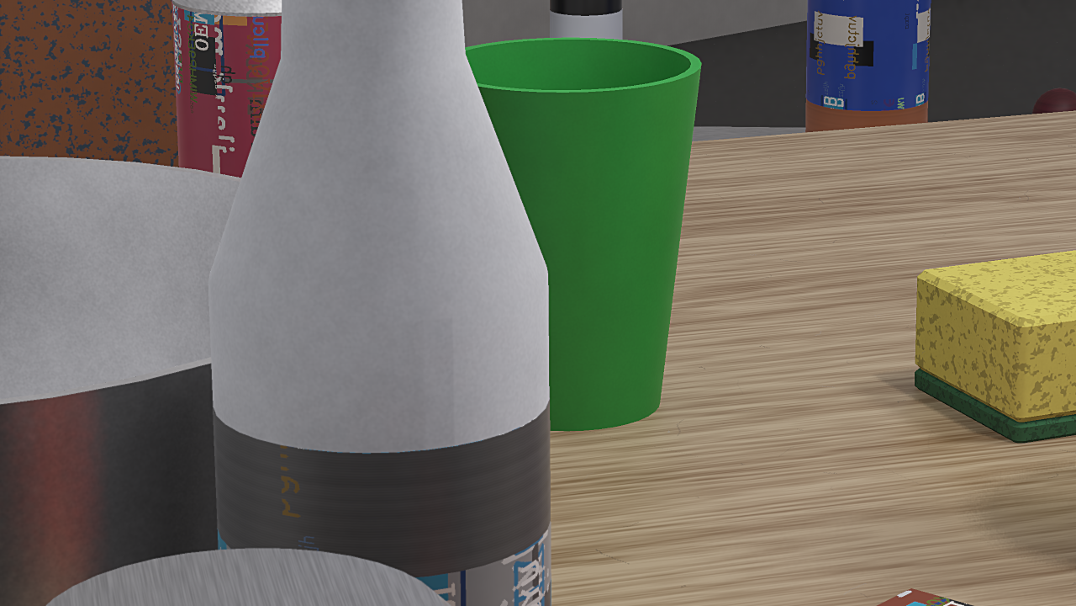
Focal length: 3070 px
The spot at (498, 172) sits 531 millimetres from the camera.
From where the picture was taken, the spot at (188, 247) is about 720 millimetres away.
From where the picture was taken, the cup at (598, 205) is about 867 millimetres away.
